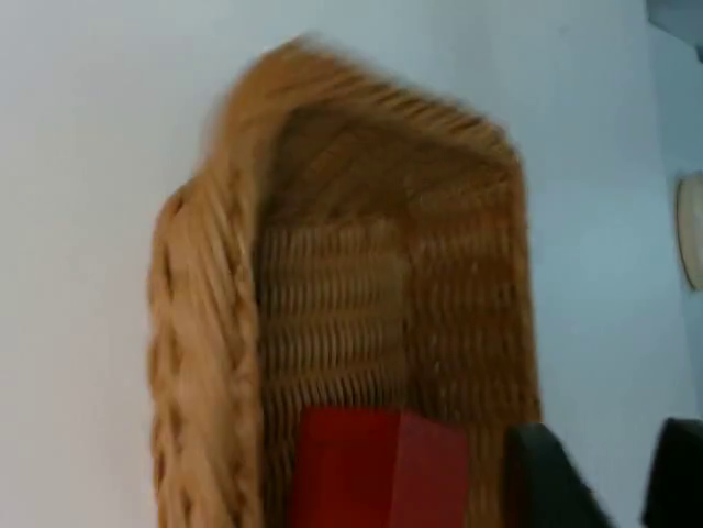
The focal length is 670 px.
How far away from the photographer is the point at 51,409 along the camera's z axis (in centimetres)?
19.9

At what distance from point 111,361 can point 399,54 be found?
0.235 m

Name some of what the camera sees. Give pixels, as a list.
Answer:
- basket (204, 330)
- cube (375, 468)

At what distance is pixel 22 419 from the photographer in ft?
0.632

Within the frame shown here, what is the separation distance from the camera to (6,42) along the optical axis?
193mm

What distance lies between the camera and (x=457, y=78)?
420mm

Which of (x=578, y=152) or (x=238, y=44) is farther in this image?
(x=578, y=152)

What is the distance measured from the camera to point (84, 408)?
20.6 cm

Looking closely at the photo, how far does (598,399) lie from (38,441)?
1.521 ft

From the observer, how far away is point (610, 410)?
1.873ft

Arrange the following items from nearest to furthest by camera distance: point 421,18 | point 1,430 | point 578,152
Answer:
point 1,430, point 421,18, point 578,152

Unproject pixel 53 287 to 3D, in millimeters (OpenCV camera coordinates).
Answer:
(-89, 3, 200)

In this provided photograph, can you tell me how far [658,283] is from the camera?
2.352 ft

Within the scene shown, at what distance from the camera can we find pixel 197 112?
251 mm

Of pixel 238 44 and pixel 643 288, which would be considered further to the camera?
pixel 643 288

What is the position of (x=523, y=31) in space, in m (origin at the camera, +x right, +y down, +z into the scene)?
(0.126, -0.184, 0.512)

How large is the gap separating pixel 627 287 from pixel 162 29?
1.727 feet

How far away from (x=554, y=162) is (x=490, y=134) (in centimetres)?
26.5
